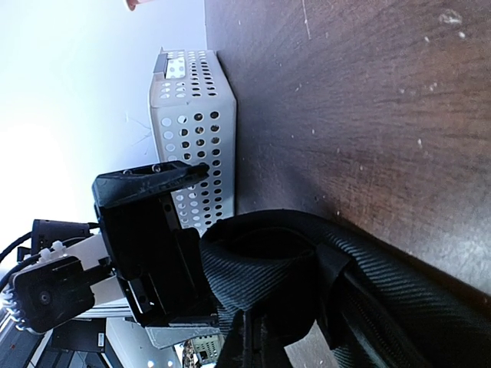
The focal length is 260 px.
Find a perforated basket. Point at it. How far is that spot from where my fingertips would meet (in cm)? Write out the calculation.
Where the fingertips would meet: pixel (253, 321), depth: about 9.2 cm
Perforated basket: pixel (193, 103), depth: about 22.8 cm
Ahead = object depth - fingertip depth = 22.8 - 9.2 = 13.6 cm
Right of the fingertips: about -5.3 cm
Down from the fingertips: about -12.7 cm
Total distance = sqrt(ahead^2 + right^2 + down^2) = sqrt(13.6^2 + (-5.3)^2 + (-12.7)^2) = 19.3 cm
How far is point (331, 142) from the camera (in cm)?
8.5
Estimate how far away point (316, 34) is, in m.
0.080
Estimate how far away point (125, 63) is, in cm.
54.7
